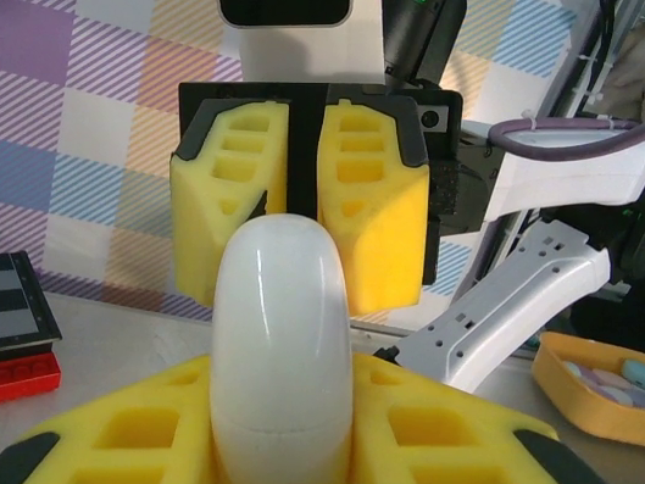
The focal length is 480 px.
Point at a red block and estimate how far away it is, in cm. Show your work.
Pixel: (31, 376)
Edge pixels: (17, 358), (24, 397)
Size in pixels = √((24 − 17)² + (397 − 358)²) = 40 px
Actual size ≈ 3.7 cm
Distance from the camera = focal length × actual size ÷ size in pixels = 480 × 3.7 ÷ 40 = 44.4 cm
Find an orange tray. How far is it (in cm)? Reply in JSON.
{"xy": [591, 412], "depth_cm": 62.9}
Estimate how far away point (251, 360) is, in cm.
6.2
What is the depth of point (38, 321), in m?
0.497
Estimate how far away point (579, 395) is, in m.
0.638
